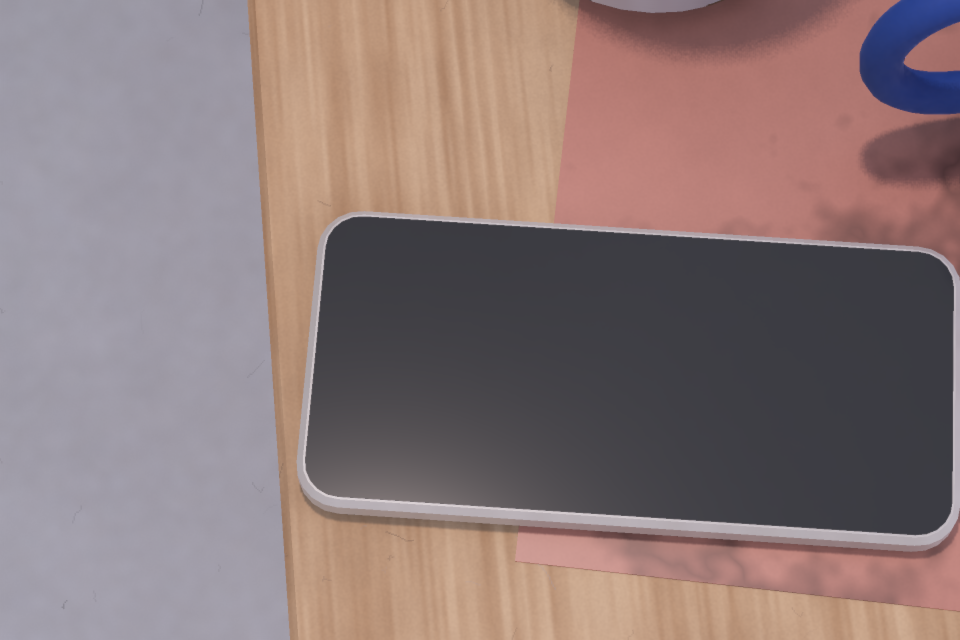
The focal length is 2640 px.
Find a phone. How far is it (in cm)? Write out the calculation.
Pixel: (633, 381)
Edges: (625, 532), (645, 229)
Span in the image = √((645 - 625)² + (532 - 229)²) = 304 px
Actual span ≈ 7.3 cm
Distance from the camera = focal length × actual span / span in the image = 2640 × 7.3 / 304 = 63.4 cm
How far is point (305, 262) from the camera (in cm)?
62.1
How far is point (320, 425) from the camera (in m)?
0.598
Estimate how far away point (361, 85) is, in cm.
63.7
